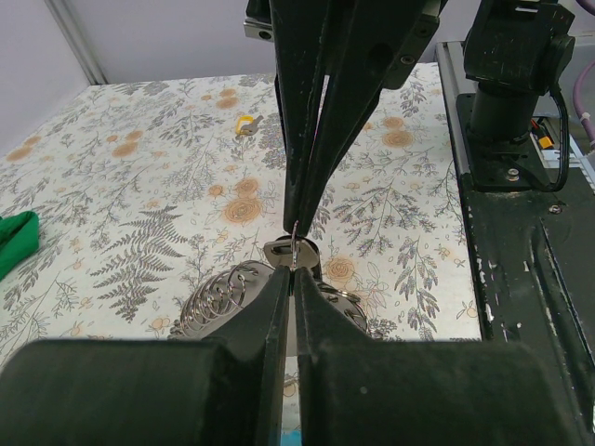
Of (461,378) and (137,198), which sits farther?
(137,198)

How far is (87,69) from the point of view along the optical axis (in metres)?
0.789

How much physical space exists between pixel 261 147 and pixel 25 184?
0.352 meters

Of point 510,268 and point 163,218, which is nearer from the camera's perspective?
point 510,268

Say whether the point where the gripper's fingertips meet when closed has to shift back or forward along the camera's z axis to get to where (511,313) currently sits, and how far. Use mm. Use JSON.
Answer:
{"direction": "forward", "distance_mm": 129}

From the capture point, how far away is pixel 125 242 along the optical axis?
40.0 centimetres

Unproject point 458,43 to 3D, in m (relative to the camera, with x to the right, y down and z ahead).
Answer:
(0.283, -0.329, 0.637)

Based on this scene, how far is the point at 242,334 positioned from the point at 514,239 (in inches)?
12.60

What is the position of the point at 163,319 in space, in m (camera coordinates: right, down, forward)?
(-0.122, 0.082, 0.322)

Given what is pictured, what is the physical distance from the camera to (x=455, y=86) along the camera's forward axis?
53.1cm

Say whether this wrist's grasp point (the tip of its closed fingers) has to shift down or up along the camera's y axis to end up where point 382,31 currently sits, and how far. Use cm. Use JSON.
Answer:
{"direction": "up", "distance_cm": 7.6}

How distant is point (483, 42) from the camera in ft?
1.116

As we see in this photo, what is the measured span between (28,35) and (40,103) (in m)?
0.120

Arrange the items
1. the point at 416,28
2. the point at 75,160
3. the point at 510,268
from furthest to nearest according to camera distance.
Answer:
1. the point at 75,160
2. the point at 510,268
3. the point at 416,28

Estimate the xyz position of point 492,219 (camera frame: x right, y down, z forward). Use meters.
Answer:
(0.184, -0.007, 0.344)

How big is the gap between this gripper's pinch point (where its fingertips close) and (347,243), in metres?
0.210

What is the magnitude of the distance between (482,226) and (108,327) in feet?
1.176

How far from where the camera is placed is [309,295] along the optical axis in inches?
4.27

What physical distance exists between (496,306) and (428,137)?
24.5cm

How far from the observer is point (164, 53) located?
744 mm

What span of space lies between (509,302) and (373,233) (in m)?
0.131

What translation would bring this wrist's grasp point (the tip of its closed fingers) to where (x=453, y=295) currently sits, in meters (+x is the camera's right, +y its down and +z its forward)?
(0.130, 0.037, 0.148)

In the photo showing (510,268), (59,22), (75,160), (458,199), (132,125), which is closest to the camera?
(510,268)

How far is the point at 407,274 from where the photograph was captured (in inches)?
12.50

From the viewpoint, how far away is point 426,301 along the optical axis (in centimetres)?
29.7

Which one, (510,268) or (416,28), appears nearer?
(416,28)

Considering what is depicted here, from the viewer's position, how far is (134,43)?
0.741 m
